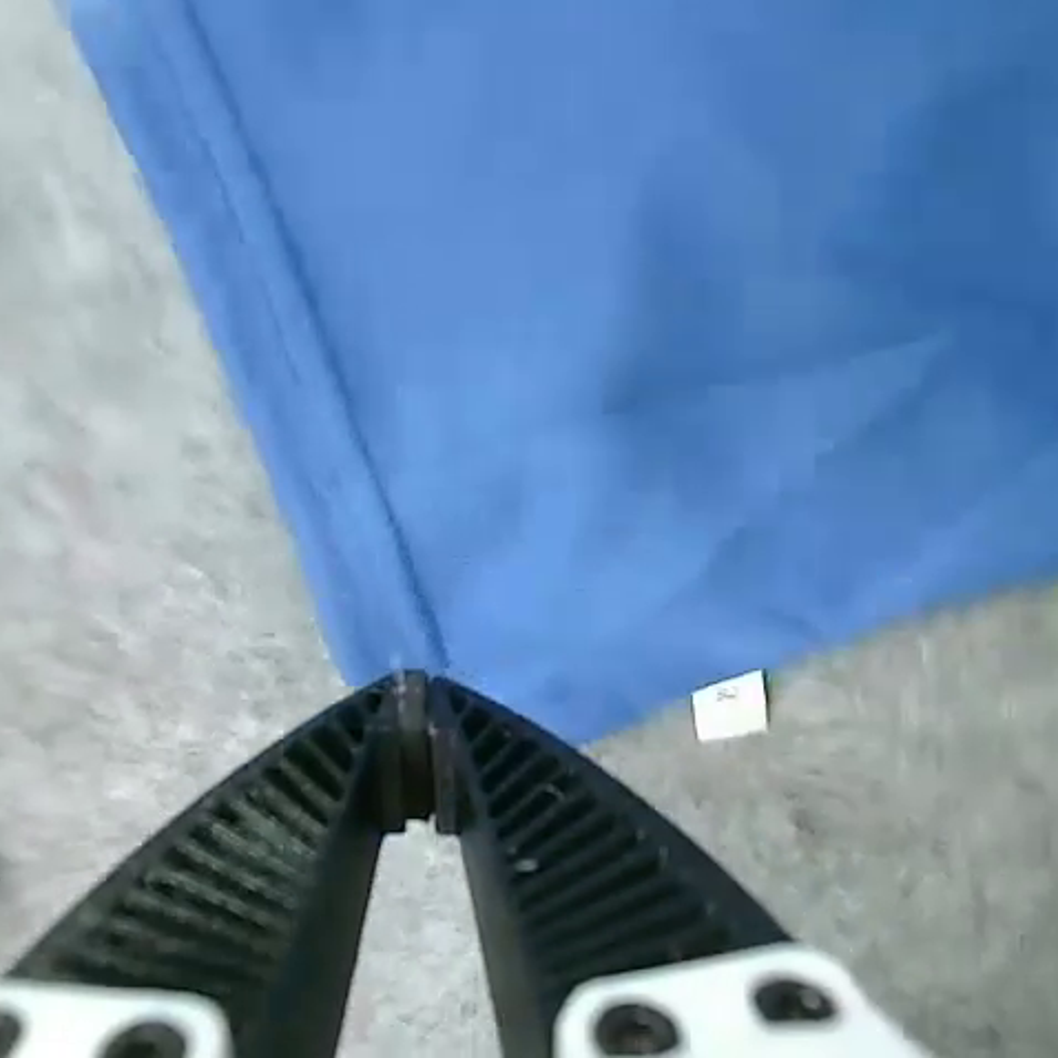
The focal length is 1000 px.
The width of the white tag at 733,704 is 0.6in.
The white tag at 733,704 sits 7.6in from the camera.
